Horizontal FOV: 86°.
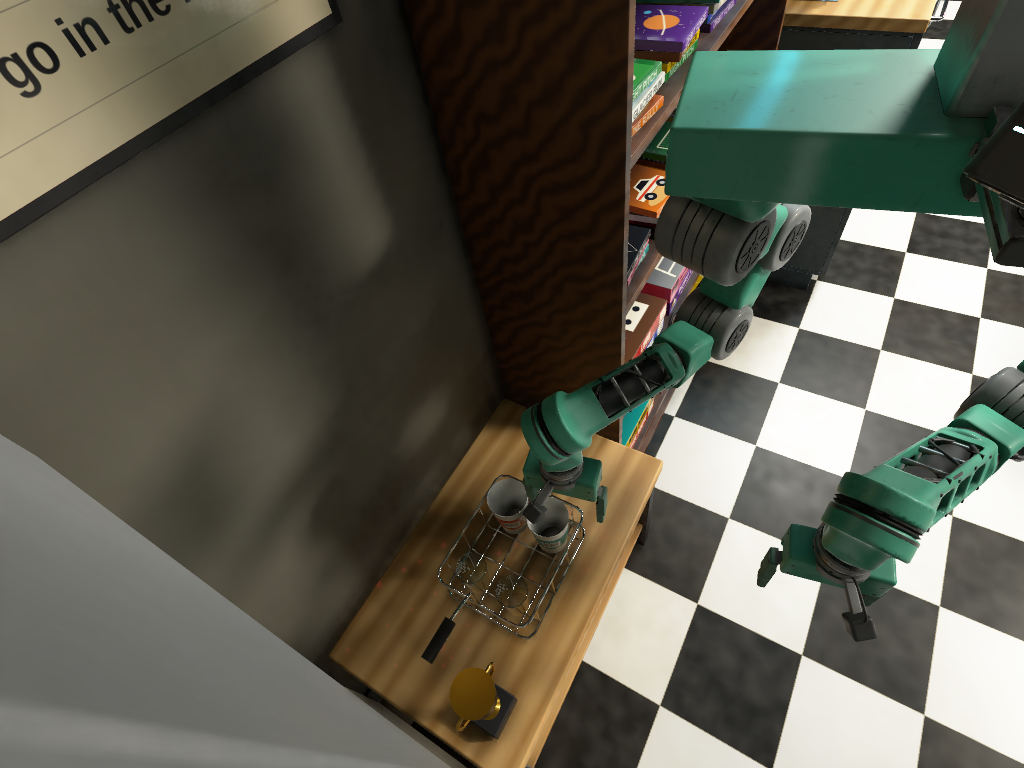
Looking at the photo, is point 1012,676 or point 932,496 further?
point 1012,676

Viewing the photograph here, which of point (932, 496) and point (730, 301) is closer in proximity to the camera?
point (932, 496)

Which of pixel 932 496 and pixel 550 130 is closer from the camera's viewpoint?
pixel 932 496

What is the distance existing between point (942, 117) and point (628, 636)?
4.166 ft

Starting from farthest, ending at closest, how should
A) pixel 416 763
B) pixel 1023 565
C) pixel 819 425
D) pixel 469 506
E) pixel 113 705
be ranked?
pixel 819 425
pixel 1023 565
pixel 469 506
pixel 416 763
pixel 113 705

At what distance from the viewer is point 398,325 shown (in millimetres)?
962

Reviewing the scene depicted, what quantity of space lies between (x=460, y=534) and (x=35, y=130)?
2.802 ft

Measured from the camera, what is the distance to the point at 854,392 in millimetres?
1732

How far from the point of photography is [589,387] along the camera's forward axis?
741 mm

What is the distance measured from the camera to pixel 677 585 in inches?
57.35

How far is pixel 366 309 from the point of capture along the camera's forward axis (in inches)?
34.54

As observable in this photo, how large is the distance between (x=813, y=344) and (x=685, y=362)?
4.178ft

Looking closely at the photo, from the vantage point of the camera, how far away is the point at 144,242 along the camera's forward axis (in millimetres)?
557

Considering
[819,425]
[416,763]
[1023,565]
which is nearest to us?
[416,763]

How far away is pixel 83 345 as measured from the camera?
54.0 centimetres

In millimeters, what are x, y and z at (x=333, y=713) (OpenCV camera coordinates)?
(-46, 85, 141)

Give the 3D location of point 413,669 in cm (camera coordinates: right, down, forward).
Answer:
(-18.4, 53.4, 102.0)

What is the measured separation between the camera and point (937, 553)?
4.636 feet

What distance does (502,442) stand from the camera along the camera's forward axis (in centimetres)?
129.4

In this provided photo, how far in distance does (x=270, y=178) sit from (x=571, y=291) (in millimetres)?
526

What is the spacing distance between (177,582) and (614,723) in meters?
1.374

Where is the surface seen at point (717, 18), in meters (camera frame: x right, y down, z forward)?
(0.364, -0.647, 0.965)

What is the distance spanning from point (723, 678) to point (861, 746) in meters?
0.297
